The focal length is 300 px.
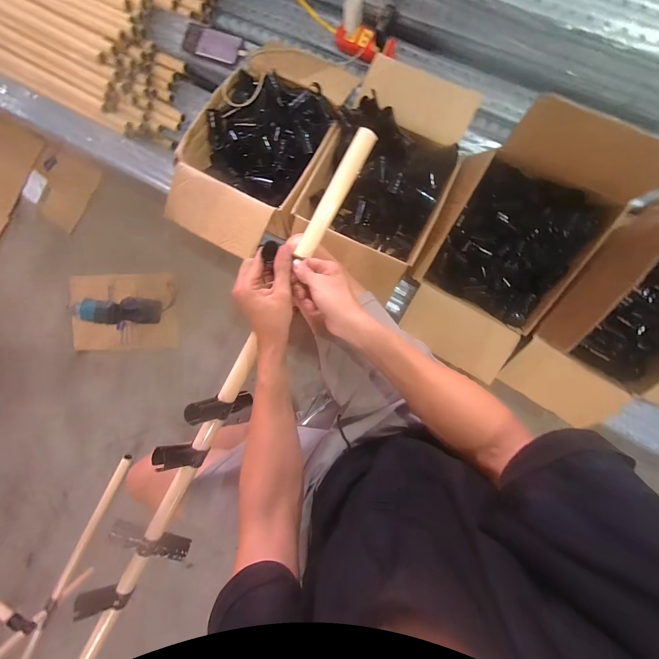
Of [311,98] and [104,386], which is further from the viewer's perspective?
[104,386]

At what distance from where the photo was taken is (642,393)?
693 mm

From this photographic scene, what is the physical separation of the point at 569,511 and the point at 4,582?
1.951 meters

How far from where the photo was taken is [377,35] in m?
0.740

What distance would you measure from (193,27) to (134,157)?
1.207 feet

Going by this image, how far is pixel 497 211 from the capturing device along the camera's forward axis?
687 millimetres

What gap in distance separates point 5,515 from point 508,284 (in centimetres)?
189.4

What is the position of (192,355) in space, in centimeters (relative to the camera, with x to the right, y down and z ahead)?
(-47.7, 9.0, 104.8)

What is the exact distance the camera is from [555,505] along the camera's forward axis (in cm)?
24.4

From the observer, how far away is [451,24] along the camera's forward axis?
2.264ft

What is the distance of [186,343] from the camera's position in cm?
103.9

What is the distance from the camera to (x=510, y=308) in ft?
2.404

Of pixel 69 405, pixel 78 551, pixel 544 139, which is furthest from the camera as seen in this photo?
pixel 69 405

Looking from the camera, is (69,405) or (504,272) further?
(69,405)

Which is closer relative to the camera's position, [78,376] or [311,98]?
[311,98]

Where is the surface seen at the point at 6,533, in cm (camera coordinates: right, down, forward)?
(-121.6, 76.7, 113.6)

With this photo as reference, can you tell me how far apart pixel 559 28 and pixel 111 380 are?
1563 mm

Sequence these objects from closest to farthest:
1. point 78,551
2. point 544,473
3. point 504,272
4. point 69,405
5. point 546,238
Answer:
point 544,473 → point 546,238 → point 504,272 → point 78,551 → point 69,405

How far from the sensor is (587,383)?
84.0cm

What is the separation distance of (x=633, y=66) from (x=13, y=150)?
77.27 inches

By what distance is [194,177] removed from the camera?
680mm

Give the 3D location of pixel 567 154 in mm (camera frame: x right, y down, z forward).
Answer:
(433, -318, 547)

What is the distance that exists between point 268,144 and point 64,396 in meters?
1.080
